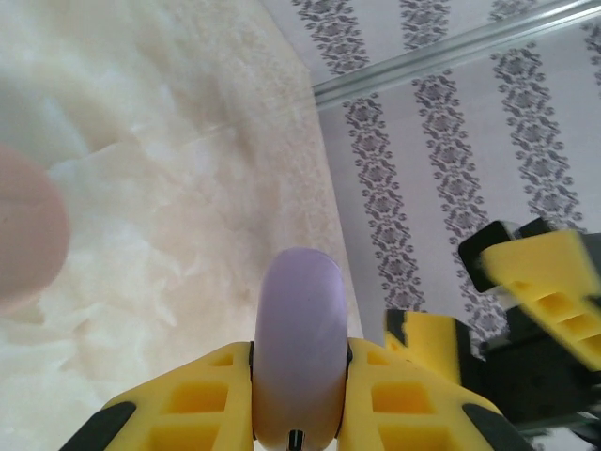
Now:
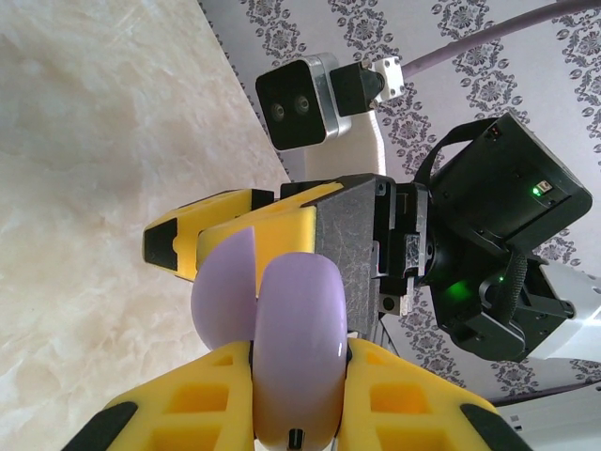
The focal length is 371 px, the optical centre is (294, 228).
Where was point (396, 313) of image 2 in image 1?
out of view
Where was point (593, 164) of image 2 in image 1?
out of view
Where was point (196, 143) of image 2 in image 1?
[309, 241]
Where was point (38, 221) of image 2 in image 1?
[210, 274]
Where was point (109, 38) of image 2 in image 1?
[274, 129]
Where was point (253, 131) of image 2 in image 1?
[339, 245]
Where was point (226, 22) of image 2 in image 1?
[331, 145]
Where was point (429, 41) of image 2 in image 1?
[518, 214]
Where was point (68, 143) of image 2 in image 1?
[239, 206]
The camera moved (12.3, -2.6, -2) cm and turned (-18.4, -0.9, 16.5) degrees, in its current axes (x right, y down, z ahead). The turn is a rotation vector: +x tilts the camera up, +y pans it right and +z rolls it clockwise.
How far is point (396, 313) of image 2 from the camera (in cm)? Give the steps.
Match in image 1: out of view, so can't triangulate
Estimated depth ≈ 16.5 cm
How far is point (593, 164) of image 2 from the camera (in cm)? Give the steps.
Match in image 1: out of view, so can't triangulate
Estimated depth ≈ 56.5 cm
